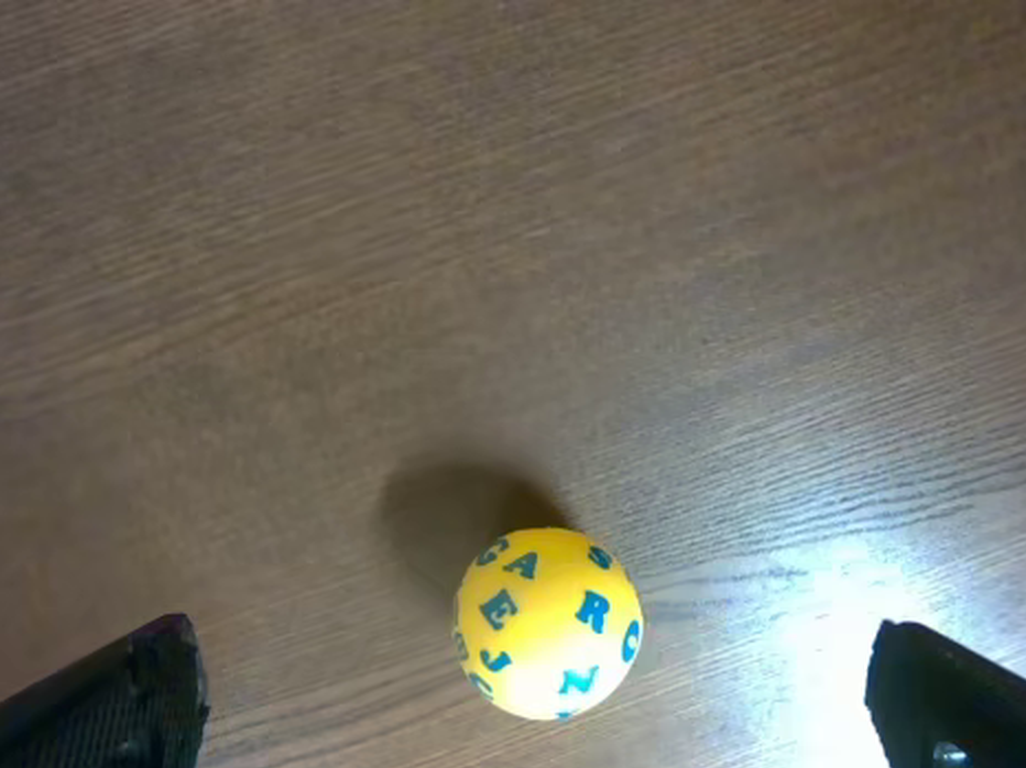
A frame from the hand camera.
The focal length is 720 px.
Give me the width of the yellow lettered ball at (547, 615), please. Round it.
I'd say 6cm.
What's the distance from my viewpoint to the yellow lettered ball at (547, 615)? Round it.
23cm, roughly.
